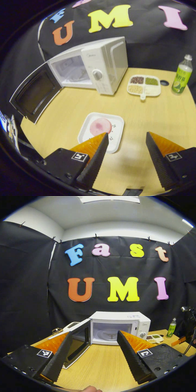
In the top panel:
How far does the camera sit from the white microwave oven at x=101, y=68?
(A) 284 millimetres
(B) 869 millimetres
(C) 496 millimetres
A

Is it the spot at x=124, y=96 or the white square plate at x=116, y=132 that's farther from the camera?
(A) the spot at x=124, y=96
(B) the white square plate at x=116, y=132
A

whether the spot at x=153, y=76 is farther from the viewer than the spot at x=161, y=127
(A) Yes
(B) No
A

